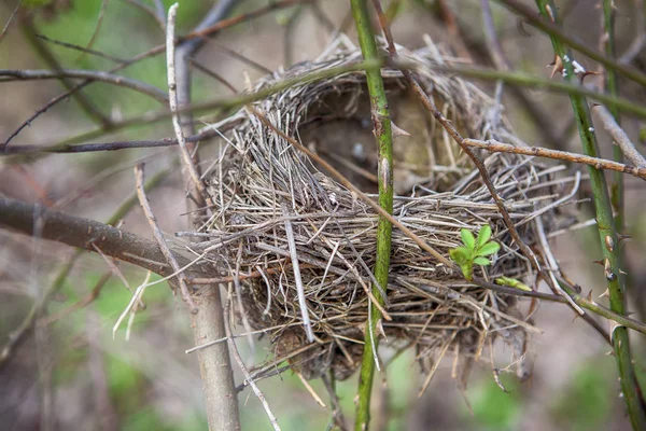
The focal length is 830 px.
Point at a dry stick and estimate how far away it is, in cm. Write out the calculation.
Pixel: (160, 237)
Edges: (135, 167), (194, 313)
Size in the image = √((194 − 135)² + (313 − 167)²) = 157 px
Actual size ≈ 5.4 cm
Depth = focal length × actual size / size in the image = 830 × 5.4 / 157 = 28.5 cm
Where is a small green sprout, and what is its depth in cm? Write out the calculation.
Pixel: (474, 250)
Edges: (460, 267), (490, 227)
Size in the image = √((490 − 460)² + (267 − 227)²) = 50 px
Actual size ≈ 1.6 cm
Depth = focal length × actual size / size in the image = 830 × 1.6 / 50 = 26.6 cm
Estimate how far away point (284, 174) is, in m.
0.305
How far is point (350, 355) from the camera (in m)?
0.325
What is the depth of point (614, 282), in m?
0.289
